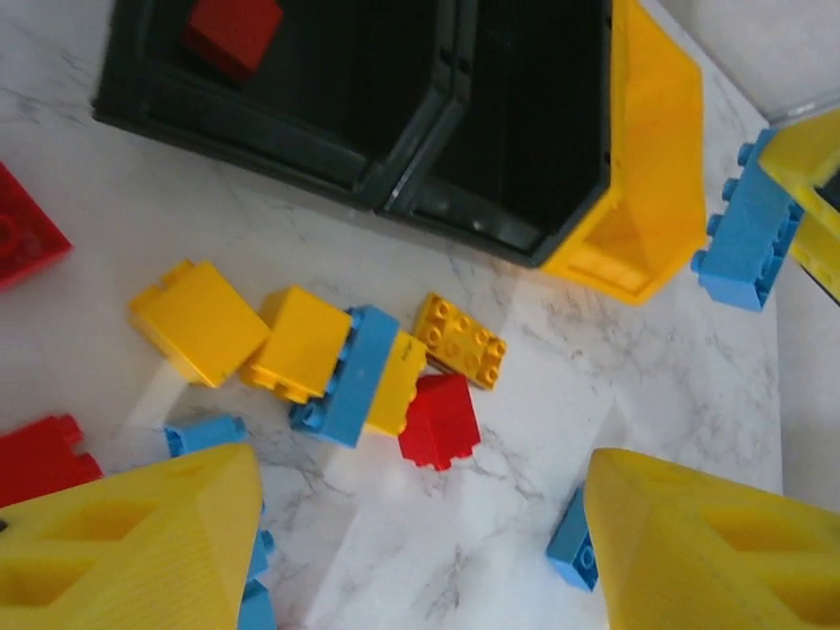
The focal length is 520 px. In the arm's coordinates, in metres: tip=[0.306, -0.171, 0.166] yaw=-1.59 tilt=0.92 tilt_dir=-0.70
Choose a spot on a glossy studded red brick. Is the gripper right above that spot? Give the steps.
Glossy studded red brick: at (33, 243)
Spot straight below the gripper: (211, 429)
Error right in the image: about -0.060 m
Error up in the image: about 0.063 m
Image right, in the arm's axes = (cos(yaw), sin(yaw)) = (cos(-1.59), sin(-1.59)) = (-0.019, -1.000)
Image up, in the arm's axes = (-sin(yaw), cos(yaw)) = (1.000, -0.019)
Move = error right * image right + error up * image up = -0.060 * (-0.019, -1.000) + 0.063 * (1.000, -0.019) = (0.064, 0.059) m
Target = tip + move = (0.306, -0.171) + (0.064, 0.059) = (0.370, -0.112) m
Length of the move = sqrt(0.064^2 + 0.059^2) = 0.087 m
Lined up (within 0.02 m)? 0.087 >= 0.02, so no
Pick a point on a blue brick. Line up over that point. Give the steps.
Blue brick: at (334, 419)
Spot straight below the gripper: (211, 429)
Error right in the image: about 0.051 m
Error up in the image: about 0.003 m
Image right, in the arm's axes = (cos(yaw), sin(yaw)) = (cos(-1.59), sin(-1.59)) = (-0.019, -1.000)
Image up, in the arm's axes = (-sin(yaw), cos(yaw)) = (1.000, -0.019)
Move = error right * image right + error up * image up = 0.051 * (-0.019, -1.000) + 0.003 * (1.000, -0.019) = (0.002, -0.051) m
Target = tip + move = (0.306, -0.171) + (0.002, -0.051) = (0.308, -0.222) m
Length of the move = sqrt(0.002^2 + (-0.051)^2) = 0.051 m
Lined up before the move (within 0.02 m)? 0.051 >= 0.02, so no
